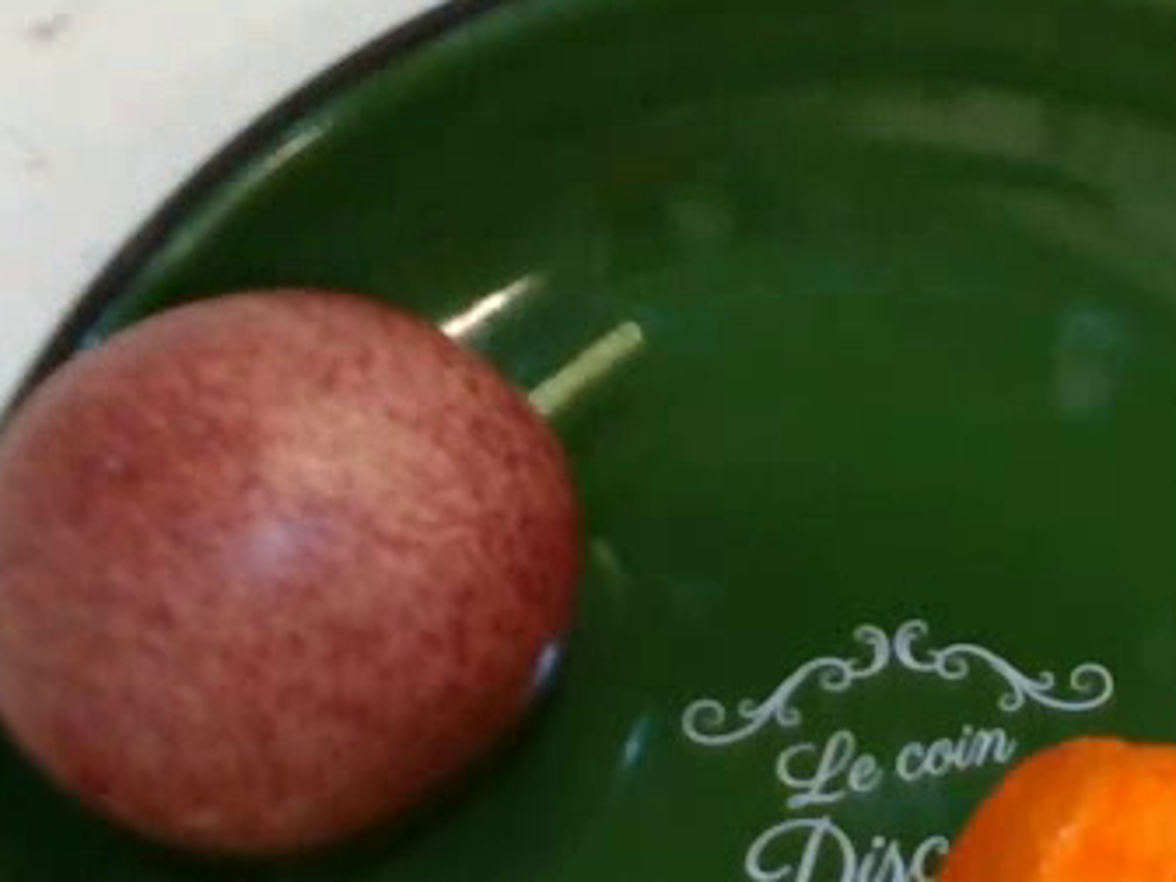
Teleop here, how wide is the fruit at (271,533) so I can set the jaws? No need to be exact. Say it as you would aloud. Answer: sixty-five millimetres
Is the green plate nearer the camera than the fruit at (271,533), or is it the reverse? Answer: the fruit
